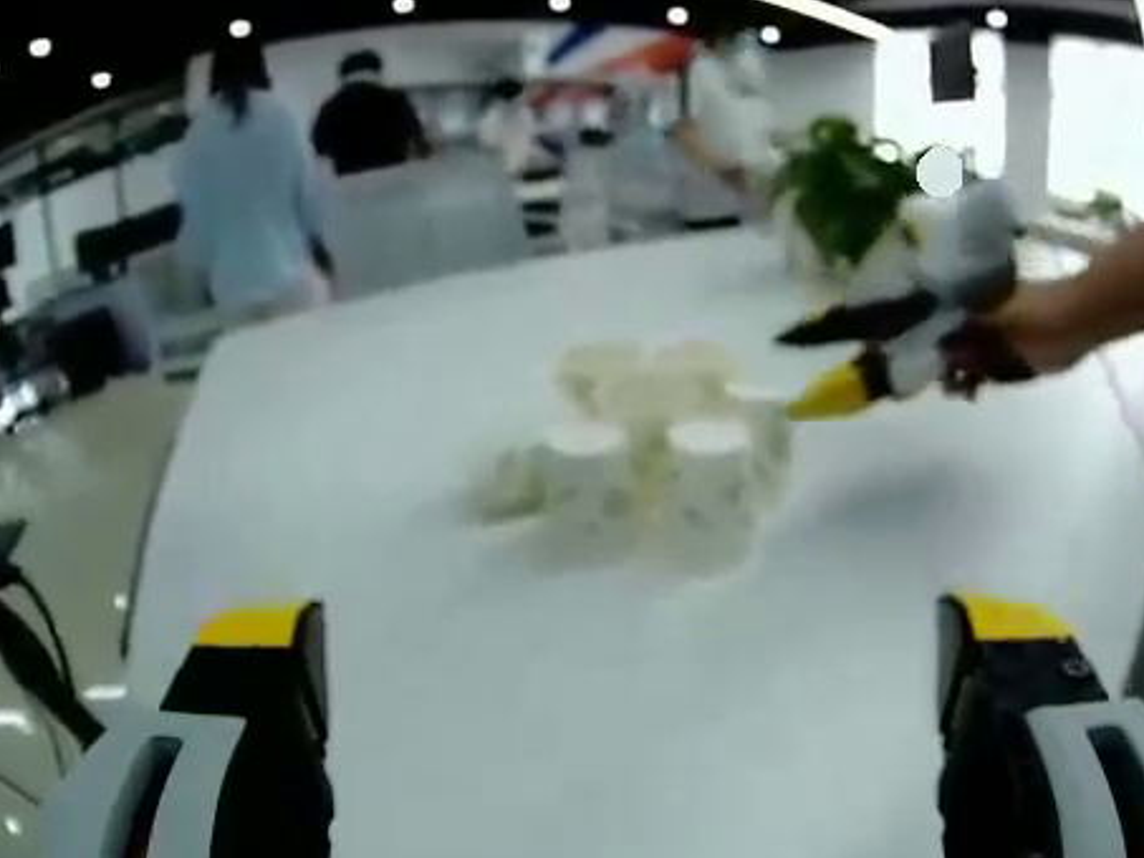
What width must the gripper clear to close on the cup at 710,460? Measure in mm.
46 mm

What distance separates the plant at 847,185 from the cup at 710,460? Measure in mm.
659 mm

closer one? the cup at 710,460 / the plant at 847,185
the cup

